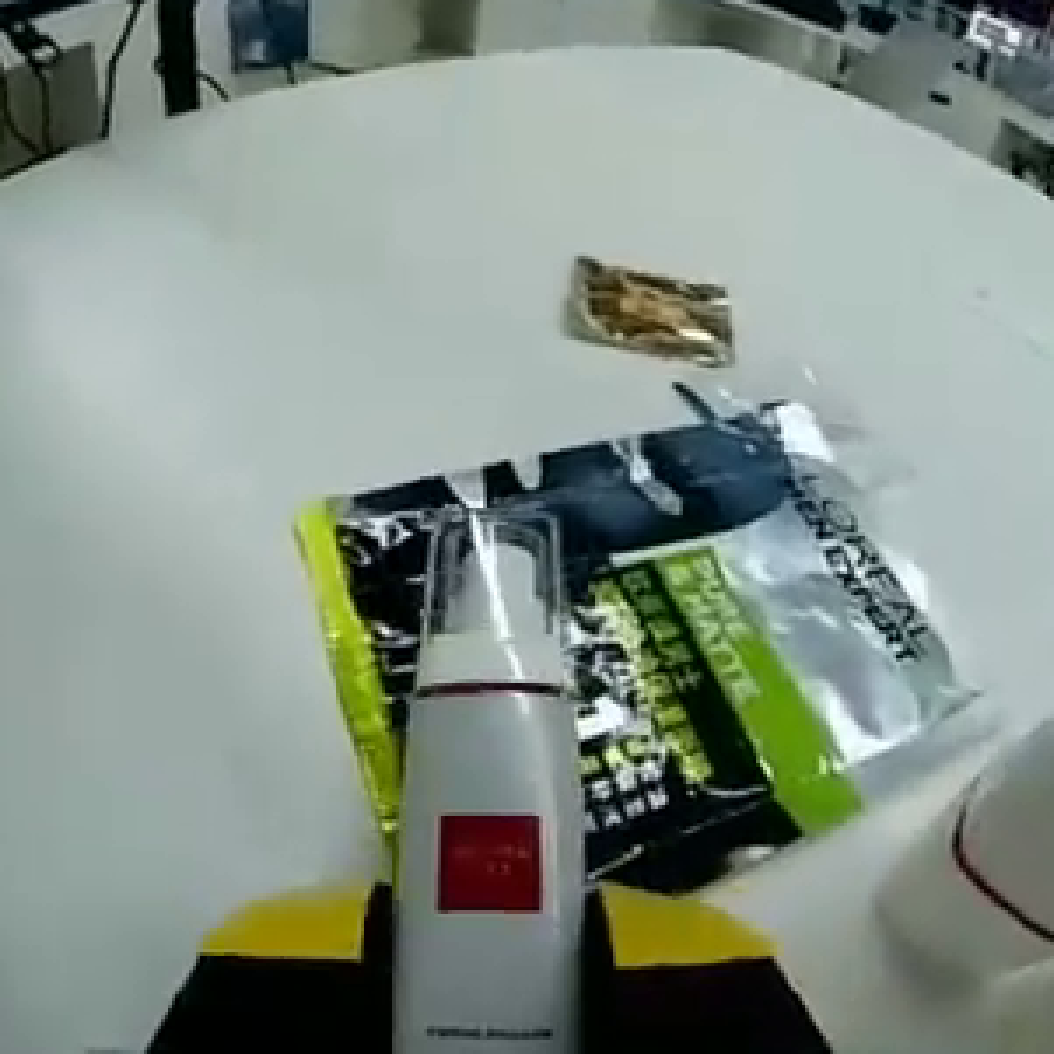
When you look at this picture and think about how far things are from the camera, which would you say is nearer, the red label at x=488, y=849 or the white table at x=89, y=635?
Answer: the red label
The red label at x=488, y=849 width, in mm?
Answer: 15mm
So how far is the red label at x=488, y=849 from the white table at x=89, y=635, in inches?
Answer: 4.4in
